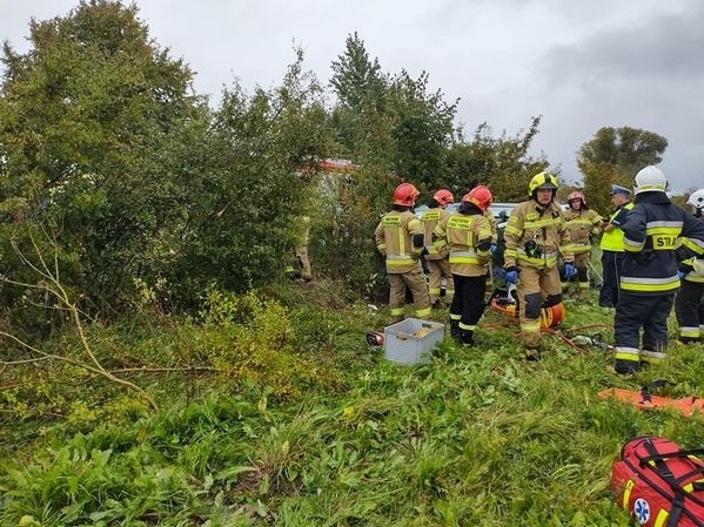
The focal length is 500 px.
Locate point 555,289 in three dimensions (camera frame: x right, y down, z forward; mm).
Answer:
(2333, 297, 5737)

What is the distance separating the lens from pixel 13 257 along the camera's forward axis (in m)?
4.89

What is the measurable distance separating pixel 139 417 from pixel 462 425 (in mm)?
2444

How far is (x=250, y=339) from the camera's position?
14.0 ft

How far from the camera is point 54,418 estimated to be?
3.96 metres

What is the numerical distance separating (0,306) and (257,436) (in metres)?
3.25

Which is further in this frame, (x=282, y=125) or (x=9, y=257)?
(x=282, y=125)

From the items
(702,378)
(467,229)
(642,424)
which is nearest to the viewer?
(642,424)

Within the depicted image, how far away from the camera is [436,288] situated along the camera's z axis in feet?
26.5

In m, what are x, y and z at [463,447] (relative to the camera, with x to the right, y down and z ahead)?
(0.74, 1.22, 3.31)

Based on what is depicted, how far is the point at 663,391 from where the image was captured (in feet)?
14.8

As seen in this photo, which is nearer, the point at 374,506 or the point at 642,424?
the point at 374,506

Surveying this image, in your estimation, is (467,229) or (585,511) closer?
(585,511)

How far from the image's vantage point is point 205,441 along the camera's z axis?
342 cm

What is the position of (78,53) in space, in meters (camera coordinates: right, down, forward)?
(-3.04, -2.33, 5.54)

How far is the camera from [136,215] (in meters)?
5.95

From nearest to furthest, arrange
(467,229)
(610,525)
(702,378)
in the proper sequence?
(610,525) → (702,378) → (467,229)

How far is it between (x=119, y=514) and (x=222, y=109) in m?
5.08

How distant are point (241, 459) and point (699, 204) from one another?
5701 millimetres

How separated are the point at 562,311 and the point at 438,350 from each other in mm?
2180

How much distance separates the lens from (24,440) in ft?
12.2

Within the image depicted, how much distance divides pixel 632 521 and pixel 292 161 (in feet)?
18.1

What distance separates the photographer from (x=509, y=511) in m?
2.86
